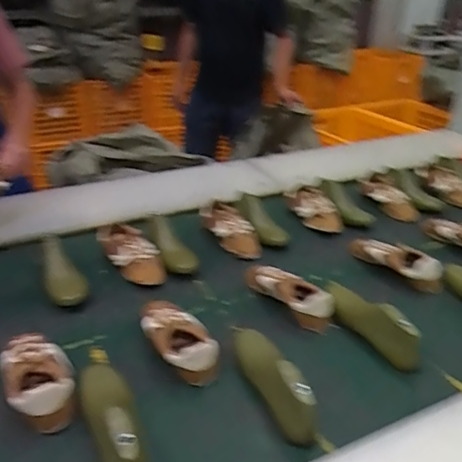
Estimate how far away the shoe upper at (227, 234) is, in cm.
124.3
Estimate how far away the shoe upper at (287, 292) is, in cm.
101.3
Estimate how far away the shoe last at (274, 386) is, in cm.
75.7
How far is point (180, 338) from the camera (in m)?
0.836
